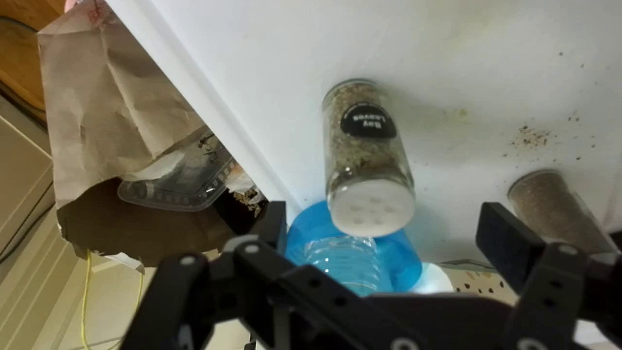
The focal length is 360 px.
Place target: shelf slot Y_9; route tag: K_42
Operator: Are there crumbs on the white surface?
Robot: Yes, there are small crumbs scattered on it.
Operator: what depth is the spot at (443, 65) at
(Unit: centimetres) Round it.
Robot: 22
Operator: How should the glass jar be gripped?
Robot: Gently but firmly, around its body
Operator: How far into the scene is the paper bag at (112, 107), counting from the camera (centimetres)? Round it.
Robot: 42
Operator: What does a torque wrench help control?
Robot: How tightly a bolt is fastened
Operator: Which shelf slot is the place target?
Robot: Slot Y_9
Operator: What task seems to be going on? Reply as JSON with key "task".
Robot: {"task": "picking up a spice jar"}
